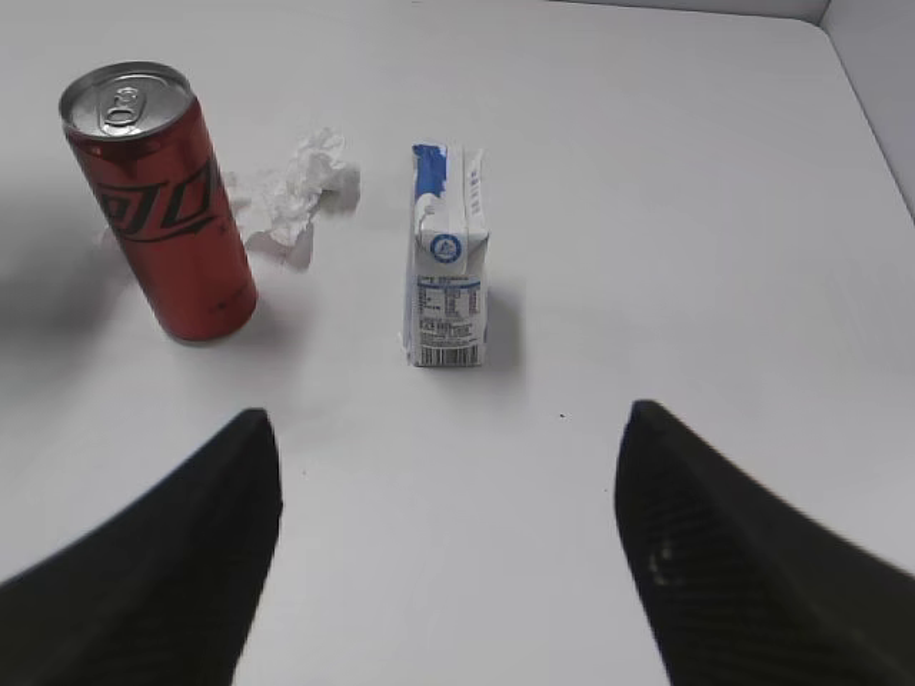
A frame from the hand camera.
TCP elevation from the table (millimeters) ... 208
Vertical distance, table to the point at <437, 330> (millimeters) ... 35
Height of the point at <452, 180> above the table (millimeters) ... 101
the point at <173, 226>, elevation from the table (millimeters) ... 88
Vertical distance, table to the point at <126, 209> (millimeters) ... 101
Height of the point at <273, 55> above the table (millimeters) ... 0
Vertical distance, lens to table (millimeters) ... 318
